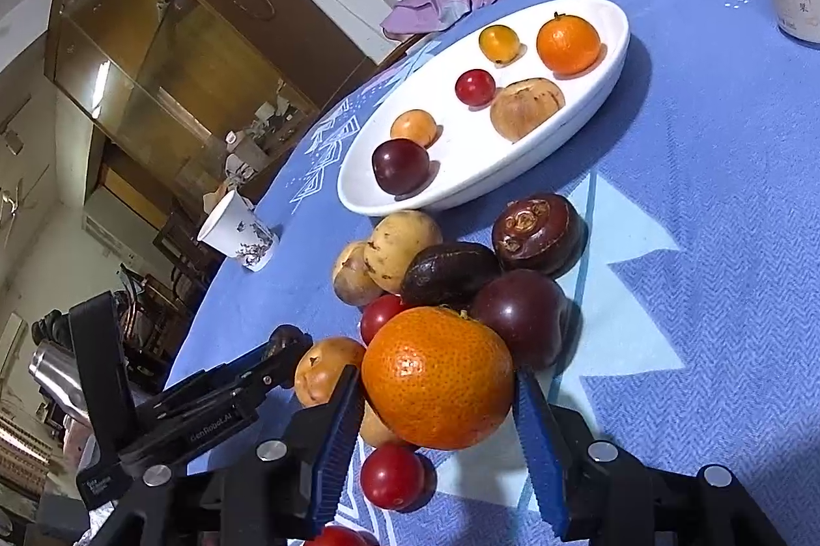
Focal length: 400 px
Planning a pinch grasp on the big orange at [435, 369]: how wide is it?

4.4 cm

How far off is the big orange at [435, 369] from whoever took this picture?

10.1 cm

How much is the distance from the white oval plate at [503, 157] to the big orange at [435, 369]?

12.1 cm

